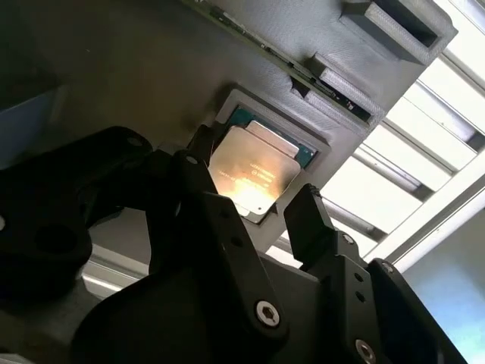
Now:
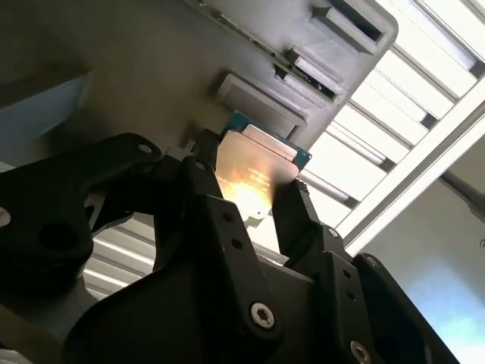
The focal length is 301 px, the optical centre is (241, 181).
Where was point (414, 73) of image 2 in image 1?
[464, 84]
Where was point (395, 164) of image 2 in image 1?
[432, 192]
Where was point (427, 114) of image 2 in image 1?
[477, 133]
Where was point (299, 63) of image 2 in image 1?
[326, 76]
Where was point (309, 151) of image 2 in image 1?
[330, 177]
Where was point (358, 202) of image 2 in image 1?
[386, 235]
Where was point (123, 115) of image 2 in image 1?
hidden
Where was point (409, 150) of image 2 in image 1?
[451, 176]
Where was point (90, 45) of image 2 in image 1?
[58, 54]
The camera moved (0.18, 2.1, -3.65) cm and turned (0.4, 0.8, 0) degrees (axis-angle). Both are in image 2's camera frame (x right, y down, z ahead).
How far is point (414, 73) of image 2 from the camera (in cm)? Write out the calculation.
Same point in image 1: (464, 84)
Lens distortion: small
Corrected for the turn = (464, 84) rotated by (-0.4, -0.8, 0) degrees = (457, 87)
Shift in x = 457 − 414 = 43 px
Pixels from centre = 457 − 241 = 216 px
Depth = (focal length × move right − pixels from centre × move ahead) / shift = (301 × 0.18 − 216 × (-3.65)) / 43 = (54.18 − (-788.4)) / 43 = 842.58 / 43 = 19.6 cm
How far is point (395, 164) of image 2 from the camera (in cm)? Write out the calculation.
Same point in image 1: (432, 192)
Lens distortion: small
Corrected for the turn = (432, 192) rotated by (-0.4, -0.8, 0) degrees = (426, 194)
Shift in x = 426 − 395 = 31 px
Pixels from centre = 426 − 241 = 185 px
Depth = (focal length × move right − pixels from centre × move ahead) / shift = (301 × 0.18 − 185 × (-3.65)) / 31 = (54.18 − (-675.25)) / 31 = 729.43 / 31 = 23.5 cm
